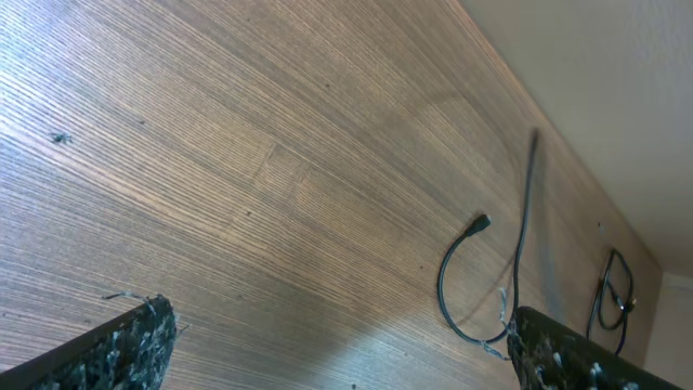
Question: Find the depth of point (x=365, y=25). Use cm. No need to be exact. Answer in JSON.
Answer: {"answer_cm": 35}

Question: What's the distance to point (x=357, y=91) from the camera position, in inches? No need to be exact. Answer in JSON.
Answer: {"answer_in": 14}

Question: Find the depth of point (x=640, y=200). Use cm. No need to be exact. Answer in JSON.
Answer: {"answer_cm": 63}

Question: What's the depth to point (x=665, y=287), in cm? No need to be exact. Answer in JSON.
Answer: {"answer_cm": 81}

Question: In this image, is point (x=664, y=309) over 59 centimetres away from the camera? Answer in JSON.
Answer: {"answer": true}

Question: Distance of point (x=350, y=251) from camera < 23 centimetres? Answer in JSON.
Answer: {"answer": false}

